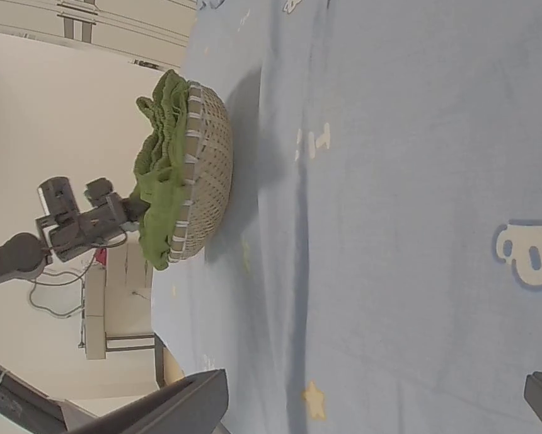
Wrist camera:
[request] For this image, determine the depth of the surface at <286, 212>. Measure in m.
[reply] 0.342
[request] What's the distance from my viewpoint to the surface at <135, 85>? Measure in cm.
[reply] 280.0
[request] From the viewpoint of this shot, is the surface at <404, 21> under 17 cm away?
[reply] Nope.
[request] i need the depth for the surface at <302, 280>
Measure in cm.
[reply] 30.6
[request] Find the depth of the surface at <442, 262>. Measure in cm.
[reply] 17.5
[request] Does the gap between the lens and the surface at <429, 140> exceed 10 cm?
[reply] Yep.
